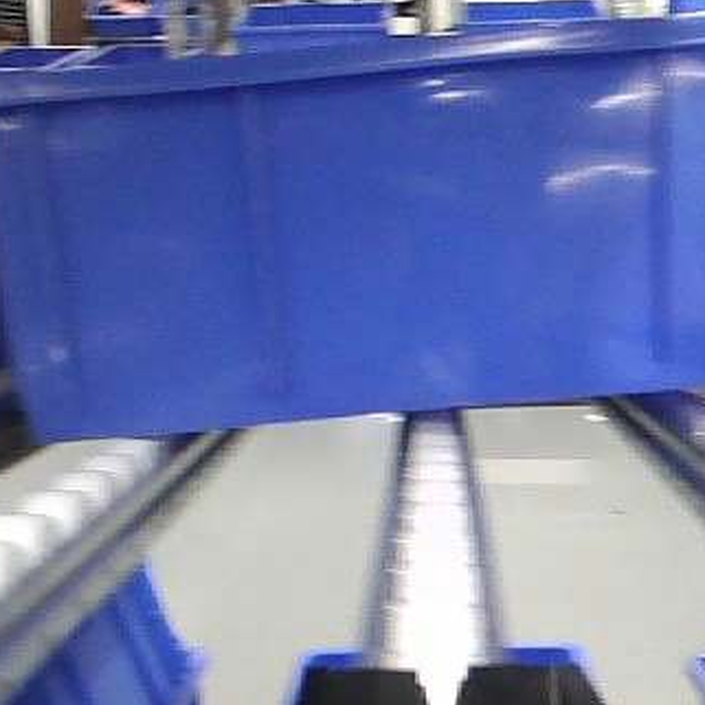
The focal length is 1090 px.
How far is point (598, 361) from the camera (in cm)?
54.1
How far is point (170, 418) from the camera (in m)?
0.543
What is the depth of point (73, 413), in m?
0.547
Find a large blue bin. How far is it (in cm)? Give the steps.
Pixel: (611, 205)
Edges: (448, 39), (480, 402)
Size in pixels = √((480 - 448)² + (402 - 39)²) = 364 px
True size ≈ 16.9 cm
Distance from the camera = focal length · true size / size in pixels = 1090 · 16.9 / 364 = 50.6 cm
